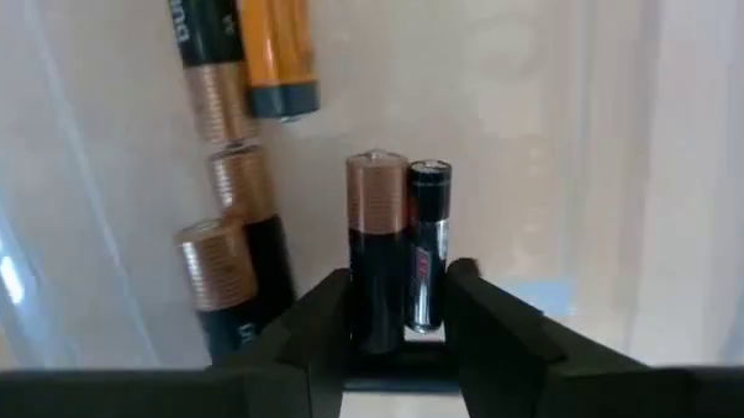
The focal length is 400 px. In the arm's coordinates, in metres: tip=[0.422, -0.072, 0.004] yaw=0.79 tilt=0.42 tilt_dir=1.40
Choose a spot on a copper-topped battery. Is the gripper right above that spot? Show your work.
Copper-topped battery: at (375, 234)
Going straight down, the gripper lands at: (397, 289)
Gap right in the image ≈ -0.013 m
Gap up in the image ≈ 0.018 m
Image right, in the arm's axes = (cos(yaw), sin(yaw)) = (cos(0.79), sin(0.79)) = (0.704, 0.710)
Image up, in the arm's axes = (-sin(yaw), cos(yaw)) = (-0.710, 0.704)
Move = gap right × image right + gap up × image up = -0.013 × (0.704, 0.710) + 0.018 × (-0.710, 0.704) = (-0.022, 0.003) m
New position = tip + move = (0.422, -0.072) + (-0.022, 0.003) = (0.400, -0.069) m
Length of the move = √((-0.022)² + 0.003²) = 0.022 m
Lined up (within 0.02 m)? 0.022 ≥ 0.02, so no
